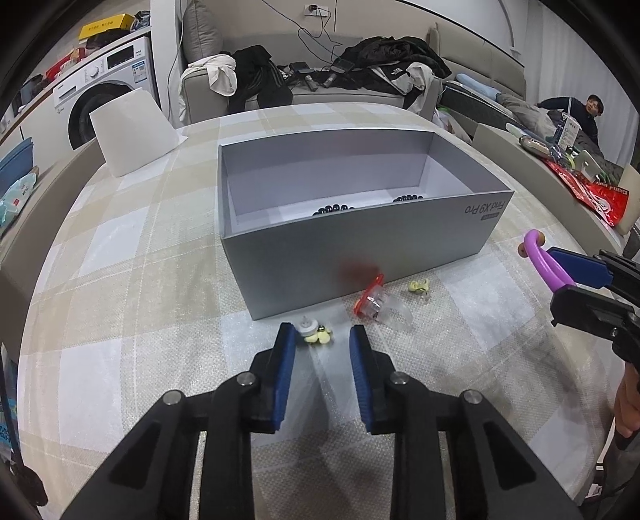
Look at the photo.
[request] Measure how much further back the spot at column 259, row 337 is relative to the spot at column 326, row 441. Report lengths in m. Round it.
[reply] About 0.03 m further away.
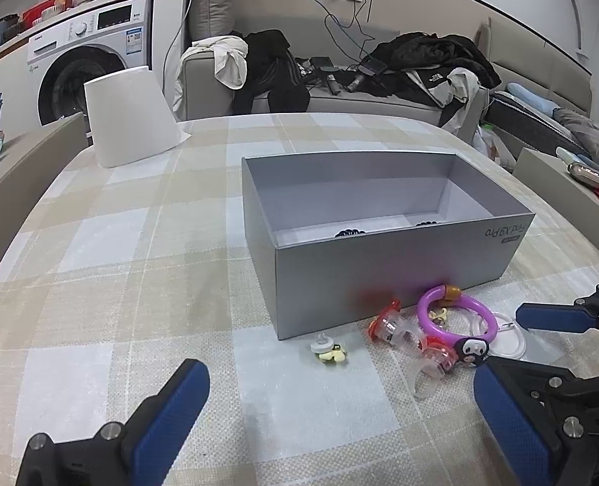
[request] Measure how much further back the spot at column 339, row 75 is relative to the spot at column 205, row 440. Report lengths in m. Round it.
[reply] About 1.07 m further away.
